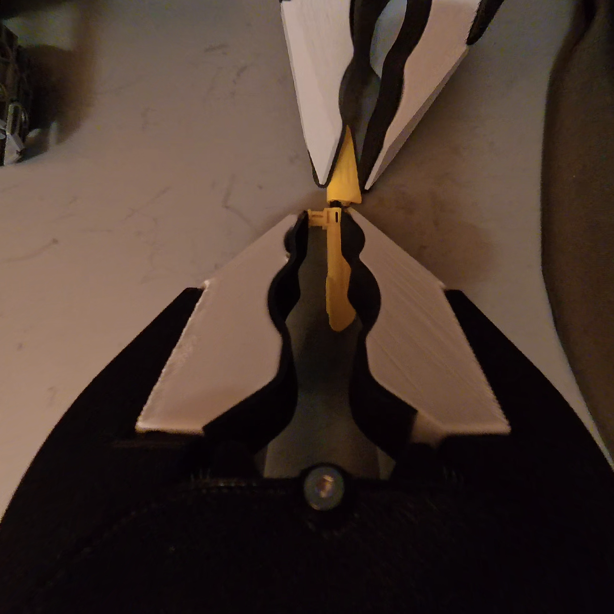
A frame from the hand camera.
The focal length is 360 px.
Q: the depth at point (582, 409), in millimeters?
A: 150 millimeters
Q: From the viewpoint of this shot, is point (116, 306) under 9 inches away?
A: Yes
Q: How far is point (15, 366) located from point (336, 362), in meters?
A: 0.115 meters
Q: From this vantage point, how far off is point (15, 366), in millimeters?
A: 139 millimeters
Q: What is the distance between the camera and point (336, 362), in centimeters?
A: 14.6 centimeters
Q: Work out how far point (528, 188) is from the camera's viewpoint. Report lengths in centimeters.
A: 16.0 centimeters
